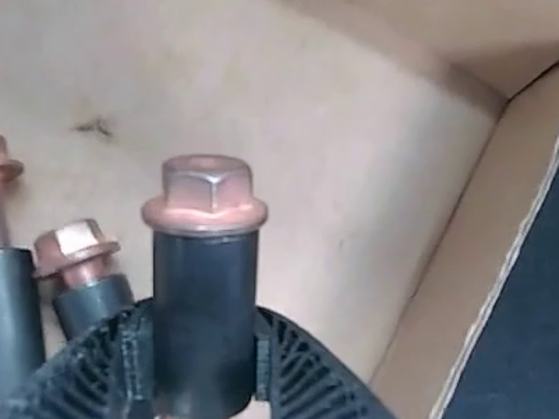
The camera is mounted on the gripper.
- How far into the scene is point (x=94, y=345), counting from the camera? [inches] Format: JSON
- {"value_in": 4.3}
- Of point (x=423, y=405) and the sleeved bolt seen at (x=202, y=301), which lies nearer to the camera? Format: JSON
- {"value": "sleeved bolt seen at (x=202, y=301)"}
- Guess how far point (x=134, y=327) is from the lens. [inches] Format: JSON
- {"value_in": 4.6}
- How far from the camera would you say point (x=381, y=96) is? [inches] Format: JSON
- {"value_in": 6.9}
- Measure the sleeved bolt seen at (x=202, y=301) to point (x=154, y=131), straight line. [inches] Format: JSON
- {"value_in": 2.7}
